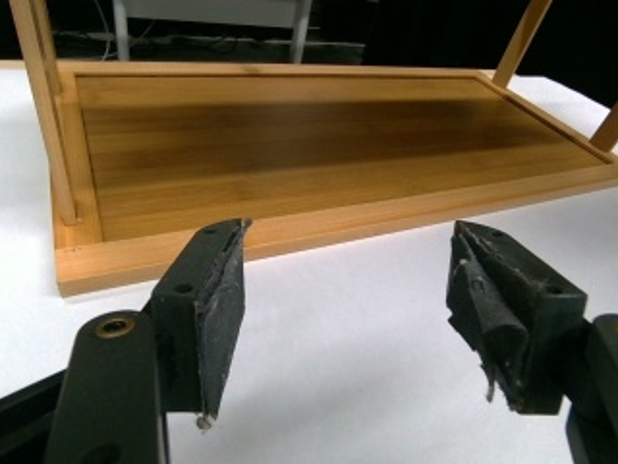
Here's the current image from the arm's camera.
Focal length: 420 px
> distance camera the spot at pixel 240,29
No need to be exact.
Roughly 220cm.
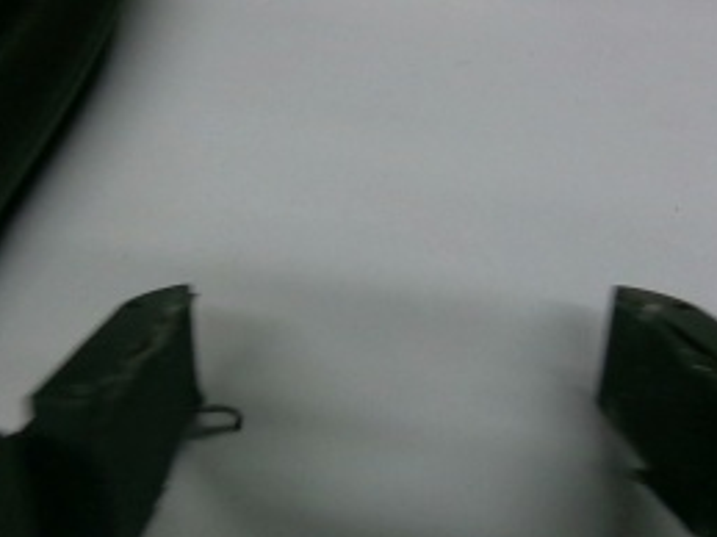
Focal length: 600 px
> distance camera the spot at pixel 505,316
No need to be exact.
Roughly 11cm.
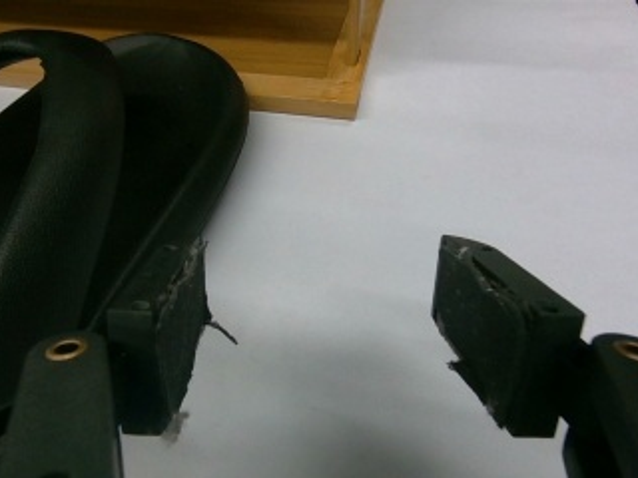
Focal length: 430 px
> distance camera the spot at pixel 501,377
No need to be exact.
Roughly 8cm.
